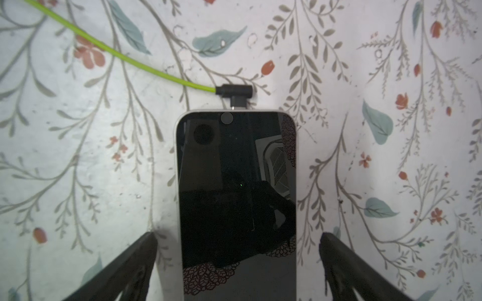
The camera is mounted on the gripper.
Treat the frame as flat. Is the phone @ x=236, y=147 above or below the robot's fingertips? above
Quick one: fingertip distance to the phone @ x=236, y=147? 5.1 centimeters
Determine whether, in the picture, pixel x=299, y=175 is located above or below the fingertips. above
